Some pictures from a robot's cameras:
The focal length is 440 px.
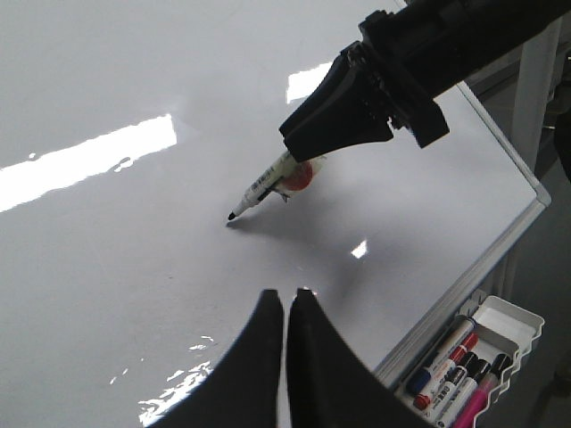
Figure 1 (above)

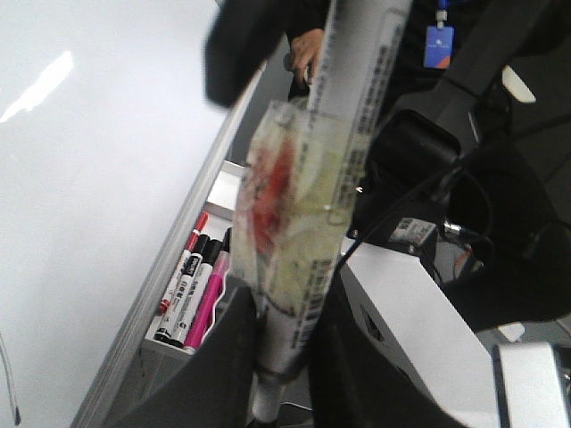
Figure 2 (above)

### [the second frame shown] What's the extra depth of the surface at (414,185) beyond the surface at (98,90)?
about 5.0 inches

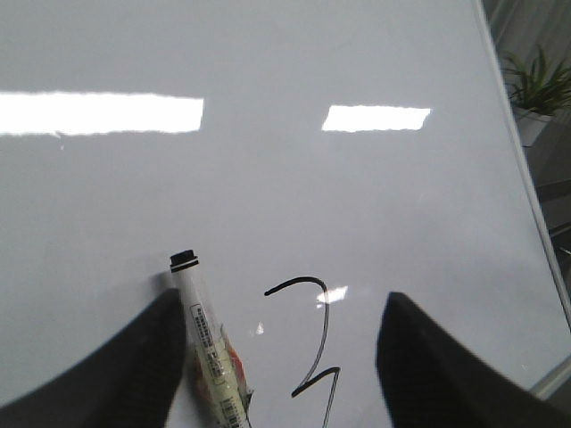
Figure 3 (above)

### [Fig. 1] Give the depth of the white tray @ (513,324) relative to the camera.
about 26.7 inches

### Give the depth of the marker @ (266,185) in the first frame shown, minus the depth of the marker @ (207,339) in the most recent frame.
4.0 inches

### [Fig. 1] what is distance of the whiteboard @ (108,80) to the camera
about 13.8 inches

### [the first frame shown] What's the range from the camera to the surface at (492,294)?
about 28.6 inches

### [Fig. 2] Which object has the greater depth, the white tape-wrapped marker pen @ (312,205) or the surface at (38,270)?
the surface at (38,270)

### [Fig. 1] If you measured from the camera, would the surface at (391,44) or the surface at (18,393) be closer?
the surface at (18,393)

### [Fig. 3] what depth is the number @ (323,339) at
about 12.2 inches

